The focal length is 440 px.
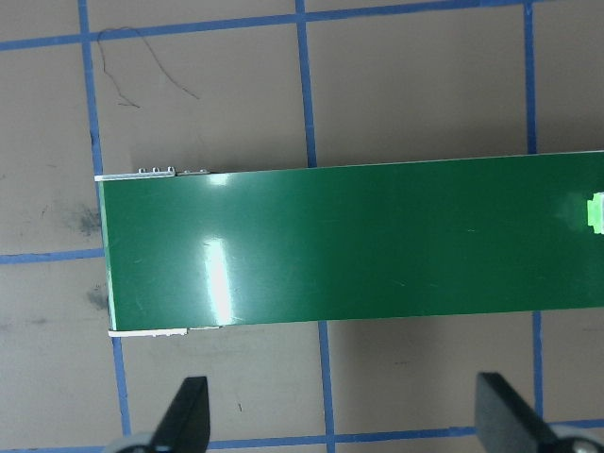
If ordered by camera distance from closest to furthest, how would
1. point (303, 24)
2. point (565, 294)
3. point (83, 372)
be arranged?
point (565, 294)
point (303, 24)
point (83, 372)

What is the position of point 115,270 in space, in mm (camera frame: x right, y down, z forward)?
(-191, 46, 435)

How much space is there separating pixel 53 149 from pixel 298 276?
0.318 meters

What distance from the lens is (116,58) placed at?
1.596 ft

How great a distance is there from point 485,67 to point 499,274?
22.6cm

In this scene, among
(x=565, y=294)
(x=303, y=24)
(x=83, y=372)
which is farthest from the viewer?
(x=83, y=372)

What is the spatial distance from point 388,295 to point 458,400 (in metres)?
0.178

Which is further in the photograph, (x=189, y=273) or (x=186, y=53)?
(x=186, y=53)

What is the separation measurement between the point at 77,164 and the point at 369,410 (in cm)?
43.9

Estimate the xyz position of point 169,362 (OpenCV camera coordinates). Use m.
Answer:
(-0.161, 0.163, 0.511)

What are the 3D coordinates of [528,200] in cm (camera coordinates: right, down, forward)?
(21.3, -2.3, 42.2)

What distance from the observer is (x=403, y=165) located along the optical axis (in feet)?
1.384

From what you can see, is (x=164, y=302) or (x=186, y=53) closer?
(x=164, y=302)

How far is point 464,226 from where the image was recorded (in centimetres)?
42.6

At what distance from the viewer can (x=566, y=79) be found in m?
0.475

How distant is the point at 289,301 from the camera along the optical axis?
1.434 feet

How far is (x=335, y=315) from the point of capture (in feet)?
1.434

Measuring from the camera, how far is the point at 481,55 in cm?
47.5

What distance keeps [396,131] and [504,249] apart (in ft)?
0.552

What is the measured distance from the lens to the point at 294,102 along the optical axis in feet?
1.591

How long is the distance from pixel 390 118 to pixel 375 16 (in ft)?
0.365

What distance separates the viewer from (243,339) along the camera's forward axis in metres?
0.506
